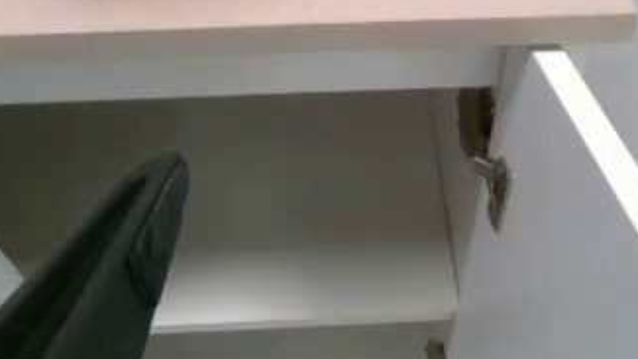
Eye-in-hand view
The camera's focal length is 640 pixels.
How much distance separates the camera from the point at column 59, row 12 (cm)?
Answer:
Roughly 30.5 centimetres.
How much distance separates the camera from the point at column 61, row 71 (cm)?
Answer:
Roughly 32.2 centimetres.
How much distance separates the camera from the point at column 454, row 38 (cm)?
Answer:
Roughly 29.0 centimetres.
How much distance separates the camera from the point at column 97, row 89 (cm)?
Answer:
Roughly 33.7 centimetres.
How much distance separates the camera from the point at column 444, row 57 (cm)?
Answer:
Roughly 31.9 centimetres.
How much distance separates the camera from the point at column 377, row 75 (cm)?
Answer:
Roughly 32.4 centimetres.
